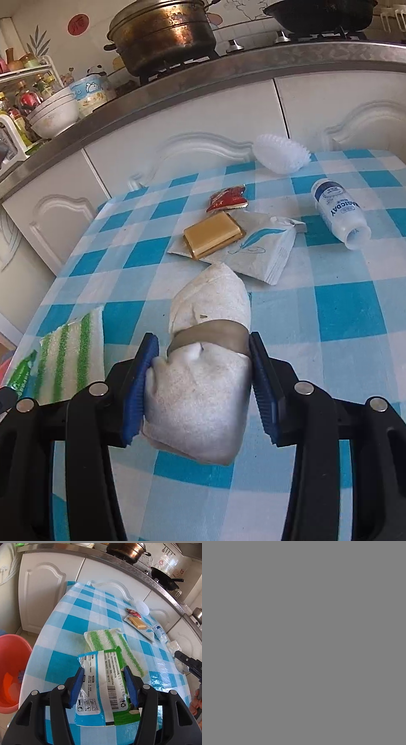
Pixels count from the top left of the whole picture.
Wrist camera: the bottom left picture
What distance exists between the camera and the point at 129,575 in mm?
391

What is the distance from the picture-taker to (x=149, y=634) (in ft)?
1.056

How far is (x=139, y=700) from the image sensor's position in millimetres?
62

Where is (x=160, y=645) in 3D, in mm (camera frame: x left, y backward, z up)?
(-256, -355, -7)

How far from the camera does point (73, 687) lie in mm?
76

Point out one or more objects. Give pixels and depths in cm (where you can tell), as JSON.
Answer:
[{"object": "green-striped sponge cloth", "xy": [109, 642], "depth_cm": 18.8}, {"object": "checked table", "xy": [74, 617], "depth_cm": 22.4}, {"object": "orange basin", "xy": [2, 675]}]

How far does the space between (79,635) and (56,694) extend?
145 mm

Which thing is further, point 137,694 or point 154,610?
point 154,610

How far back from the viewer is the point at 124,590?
18.38 inches

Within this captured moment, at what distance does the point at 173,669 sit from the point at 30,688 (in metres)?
0.435

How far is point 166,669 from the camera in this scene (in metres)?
0.268

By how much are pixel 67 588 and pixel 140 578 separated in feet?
1.227

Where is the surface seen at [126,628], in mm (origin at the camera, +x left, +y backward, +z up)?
(-84, -300, 50)

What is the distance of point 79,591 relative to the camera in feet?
1.108

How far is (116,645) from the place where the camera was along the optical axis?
18.7 centimetres

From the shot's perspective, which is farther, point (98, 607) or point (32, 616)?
point (32, 616)

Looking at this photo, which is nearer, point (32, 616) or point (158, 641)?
point (158, 641)

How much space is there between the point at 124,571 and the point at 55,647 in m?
0.476
